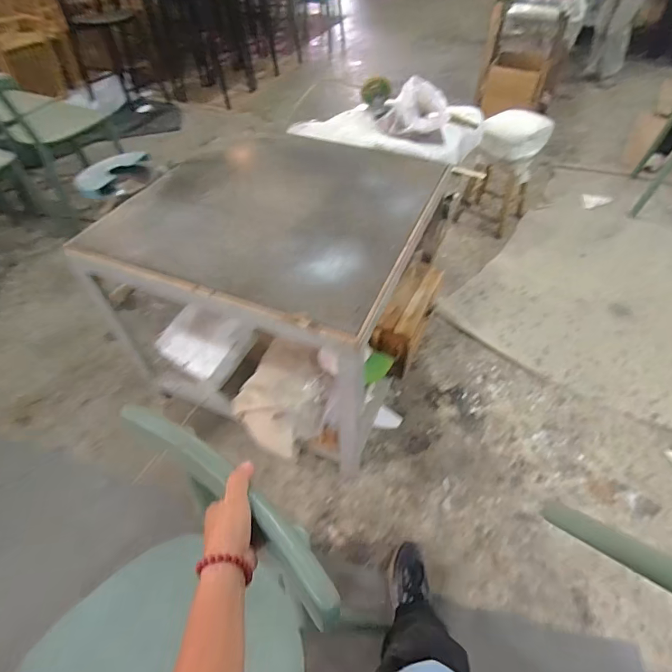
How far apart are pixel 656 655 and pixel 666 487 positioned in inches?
20.11

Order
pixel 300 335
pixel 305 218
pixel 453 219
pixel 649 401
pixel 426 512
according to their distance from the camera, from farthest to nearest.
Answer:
1. pixel 453 219
2. pixel 649 401
3. pixel 426 512
4. pixel 305 218
5. pixel 300 335

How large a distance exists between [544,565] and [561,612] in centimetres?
11.3

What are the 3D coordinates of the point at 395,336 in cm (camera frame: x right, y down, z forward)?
(18.3, 0.1, 124.9)

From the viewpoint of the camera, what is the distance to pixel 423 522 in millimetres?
1258

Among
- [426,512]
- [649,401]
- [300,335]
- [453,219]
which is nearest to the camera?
[300,335]

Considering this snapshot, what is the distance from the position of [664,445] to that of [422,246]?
43.05 inches

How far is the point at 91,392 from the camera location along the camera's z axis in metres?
1.58

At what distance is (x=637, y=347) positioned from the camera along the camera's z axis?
5.386 feet

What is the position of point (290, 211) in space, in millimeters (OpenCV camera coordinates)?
(-121, -334, 1096)

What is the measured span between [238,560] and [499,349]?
149.1cm

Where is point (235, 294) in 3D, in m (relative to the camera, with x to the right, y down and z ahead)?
(-0.222, -0.093, 0.901)

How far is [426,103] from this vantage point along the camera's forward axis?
1420 mm

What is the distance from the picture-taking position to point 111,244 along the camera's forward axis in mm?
1079

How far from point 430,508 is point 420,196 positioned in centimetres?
96.7

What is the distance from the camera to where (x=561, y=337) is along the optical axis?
1743 millimetres

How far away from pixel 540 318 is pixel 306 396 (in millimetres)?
1143

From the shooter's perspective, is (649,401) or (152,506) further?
(649,401)

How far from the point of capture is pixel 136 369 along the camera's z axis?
1.53 metres

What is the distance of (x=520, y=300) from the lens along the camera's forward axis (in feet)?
6.12

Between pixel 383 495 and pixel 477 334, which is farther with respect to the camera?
pixel 477 334

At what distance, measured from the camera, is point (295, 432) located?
1.22m

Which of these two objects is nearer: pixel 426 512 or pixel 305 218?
pixel 305 218
